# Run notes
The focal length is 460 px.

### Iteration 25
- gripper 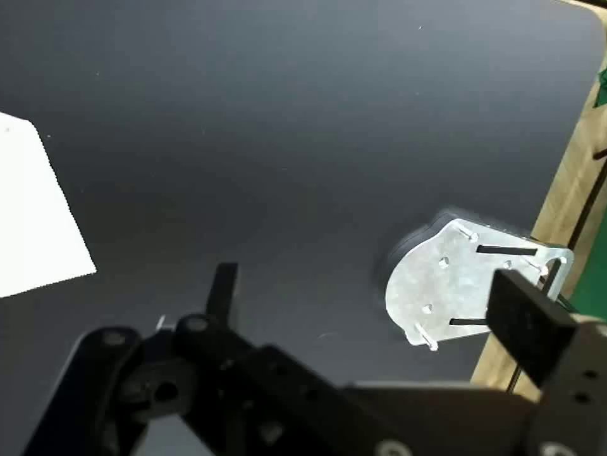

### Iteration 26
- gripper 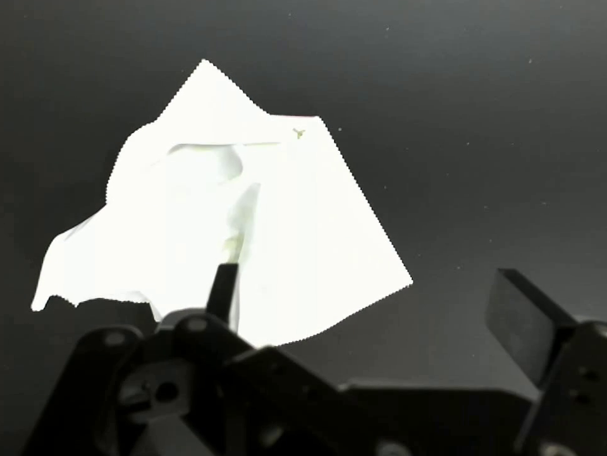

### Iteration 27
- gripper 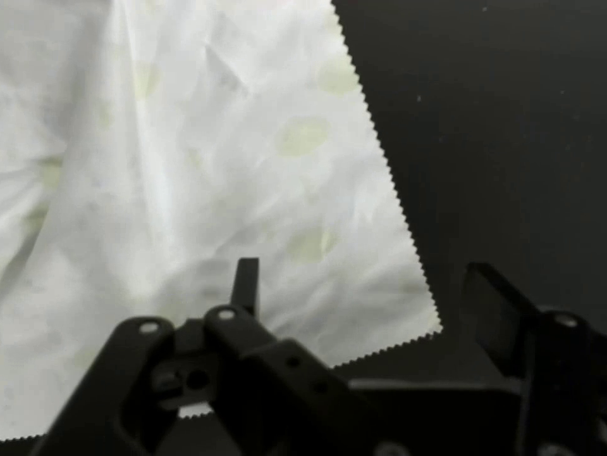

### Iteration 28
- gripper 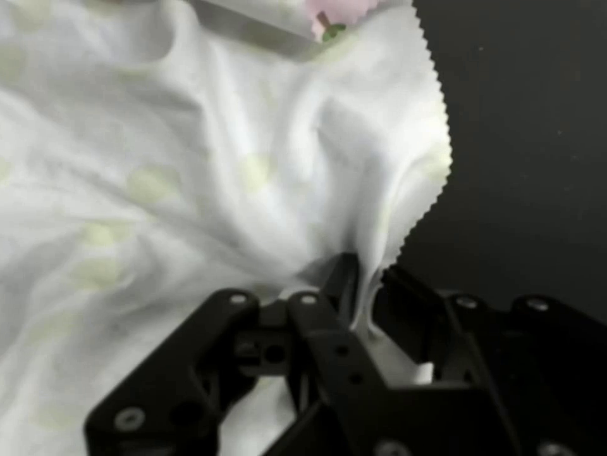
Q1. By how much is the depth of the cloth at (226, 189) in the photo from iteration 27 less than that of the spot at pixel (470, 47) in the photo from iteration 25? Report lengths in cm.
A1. 35.3

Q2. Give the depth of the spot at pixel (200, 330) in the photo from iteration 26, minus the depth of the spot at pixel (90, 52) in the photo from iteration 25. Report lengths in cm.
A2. -29.9

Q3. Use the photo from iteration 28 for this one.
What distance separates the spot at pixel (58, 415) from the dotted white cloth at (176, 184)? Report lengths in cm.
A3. 10.1

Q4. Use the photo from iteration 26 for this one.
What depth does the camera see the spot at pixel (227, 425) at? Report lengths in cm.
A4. 9.7

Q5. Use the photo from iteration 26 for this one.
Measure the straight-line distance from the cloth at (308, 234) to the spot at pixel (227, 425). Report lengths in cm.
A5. 28.3

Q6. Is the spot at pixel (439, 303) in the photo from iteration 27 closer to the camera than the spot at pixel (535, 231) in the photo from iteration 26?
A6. yes

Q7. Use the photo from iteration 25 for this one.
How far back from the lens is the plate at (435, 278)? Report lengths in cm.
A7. 61.2

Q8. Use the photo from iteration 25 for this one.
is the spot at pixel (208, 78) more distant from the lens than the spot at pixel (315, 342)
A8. no

